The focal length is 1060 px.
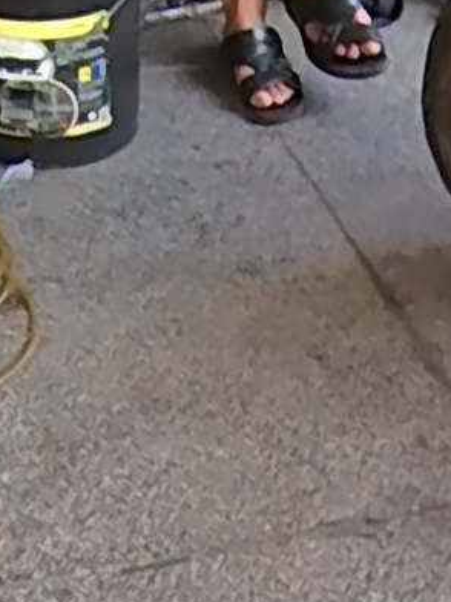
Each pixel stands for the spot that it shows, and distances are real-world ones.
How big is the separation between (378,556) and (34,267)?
23.46 inches

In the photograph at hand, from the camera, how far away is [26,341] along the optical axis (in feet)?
3.995

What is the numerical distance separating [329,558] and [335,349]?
0.311 metres

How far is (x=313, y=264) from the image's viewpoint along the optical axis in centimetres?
137.0

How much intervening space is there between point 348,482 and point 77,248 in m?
0.529

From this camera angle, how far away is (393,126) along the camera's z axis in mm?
1713

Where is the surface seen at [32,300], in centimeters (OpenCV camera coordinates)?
(-23.6, 0.0, 128.9)

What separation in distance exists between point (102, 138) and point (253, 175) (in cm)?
23.4

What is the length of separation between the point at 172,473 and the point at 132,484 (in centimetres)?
4.3

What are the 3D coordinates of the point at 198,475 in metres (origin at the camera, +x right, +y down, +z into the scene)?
(-0.027, 0.176, 1.060)

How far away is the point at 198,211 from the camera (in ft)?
4.840

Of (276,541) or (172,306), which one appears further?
(172,306)

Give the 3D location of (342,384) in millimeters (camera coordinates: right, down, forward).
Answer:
(131, 94, 1180)

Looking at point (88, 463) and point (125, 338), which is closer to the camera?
point (88, 463)

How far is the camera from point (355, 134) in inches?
65.78

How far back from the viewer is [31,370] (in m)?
1.176

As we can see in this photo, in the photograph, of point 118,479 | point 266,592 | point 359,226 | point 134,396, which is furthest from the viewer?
point 359,226

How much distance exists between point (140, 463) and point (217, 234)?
0.446m

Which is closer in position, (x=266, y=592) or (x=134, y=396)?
(x=266, y=592)

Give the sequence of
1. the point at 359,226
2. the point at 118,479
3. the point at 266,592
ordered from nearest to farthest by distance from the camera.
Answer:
the point at 266,592
the point at 118,479
the point at 359,226

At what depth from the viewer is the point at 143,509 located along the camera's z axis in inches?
40.17

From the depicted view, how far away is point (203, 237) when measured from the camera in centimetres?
142.3

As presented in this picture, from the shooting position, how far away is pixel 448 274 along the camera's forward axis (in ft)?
4.443
